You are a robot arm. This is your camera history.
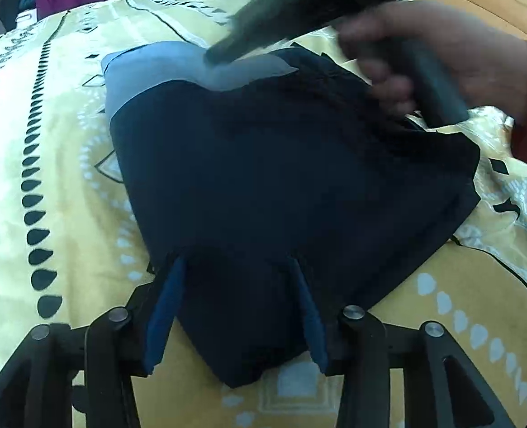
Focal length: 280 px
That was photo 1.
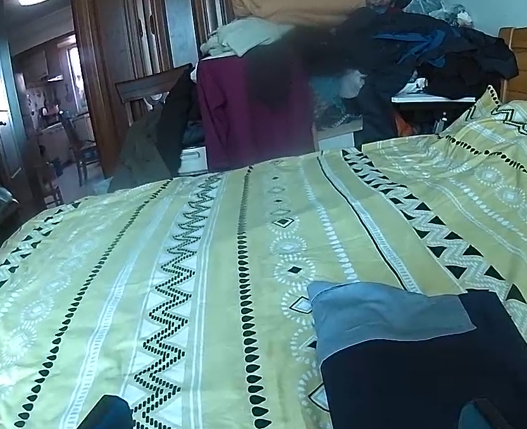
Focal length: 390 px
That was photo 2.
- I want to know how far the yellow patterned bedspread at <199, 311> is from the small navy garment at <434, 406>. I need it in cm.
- Approximately 39.8 cm.
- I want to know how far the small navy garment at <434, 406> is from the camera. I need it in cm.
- Approximately 33.1 cm.
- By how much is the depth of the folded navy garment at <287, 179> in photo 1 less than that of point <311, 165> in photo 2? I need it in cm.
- 118.7 cm.
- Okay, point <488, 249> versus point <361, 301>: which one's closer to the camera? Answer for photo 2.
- Point <361, 301>.
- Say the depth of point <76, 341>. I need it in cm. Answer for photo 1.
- Approximately 6.3 cm.
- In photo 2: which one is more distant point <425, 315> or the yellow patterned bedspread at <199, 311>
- The yellow patterned bedspread at <199, 311>.
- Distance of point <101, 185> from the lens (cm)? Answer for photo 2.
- Approximately 201.4 cm.
